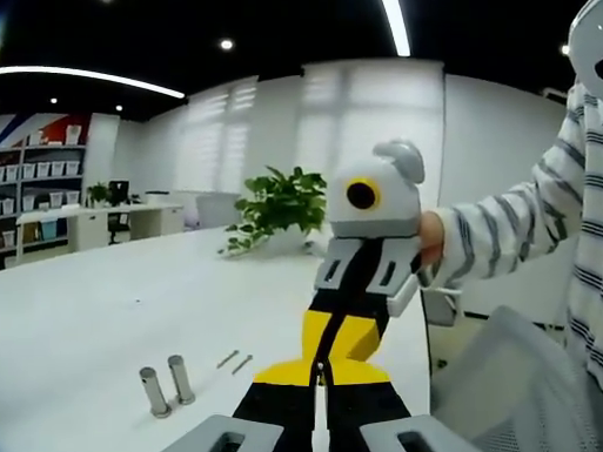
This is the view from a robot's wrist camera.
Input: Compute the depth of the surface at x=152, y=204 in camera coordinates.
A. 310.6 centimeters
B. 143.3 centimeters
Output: A
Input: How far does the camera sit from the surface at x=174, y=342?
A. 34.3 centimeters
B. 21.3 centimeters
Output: A
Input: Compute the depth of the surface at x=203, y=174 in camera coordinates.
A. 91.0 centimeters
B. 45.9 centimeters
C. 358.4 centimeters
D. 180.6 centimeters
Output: C
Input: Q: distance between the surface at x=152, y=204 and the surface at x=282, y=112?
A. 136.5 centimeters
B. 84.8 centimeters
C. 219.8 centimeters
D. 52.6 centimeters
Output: C
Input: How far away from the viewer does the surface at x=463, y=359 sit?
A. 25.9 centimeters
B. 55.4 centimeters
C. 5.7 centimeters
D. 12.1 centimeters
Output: A
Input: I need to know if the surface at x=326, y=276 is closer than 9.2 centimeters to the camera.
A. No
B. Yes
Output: A
